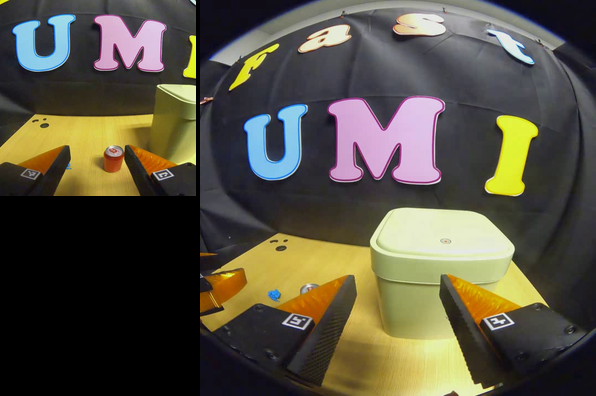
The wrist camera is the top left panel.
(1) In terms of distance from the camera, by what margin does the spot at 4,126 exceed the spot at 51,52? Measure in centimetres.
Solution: 12.8 centimeters
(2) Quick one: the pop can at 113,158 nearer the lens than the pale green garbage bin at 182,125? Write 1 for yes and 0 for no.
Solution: 0
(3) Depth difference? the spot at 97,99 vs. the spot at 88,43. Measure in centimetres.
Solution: 15.0 centimeters
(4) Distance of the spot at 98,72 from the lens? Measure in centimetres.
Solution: 53.7 centimeters
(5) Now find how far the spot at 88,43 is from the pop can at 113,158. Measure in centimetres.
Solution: 51.3 centimeters
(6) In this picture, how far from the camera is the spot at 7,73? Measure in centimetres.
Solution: 51.8 centimeters
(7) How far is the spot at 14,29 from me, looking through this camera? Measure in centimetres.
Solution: 39.0 centimeters
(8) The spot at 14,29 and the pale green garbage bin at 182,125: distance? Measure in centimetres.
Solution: 82.2 centimeters
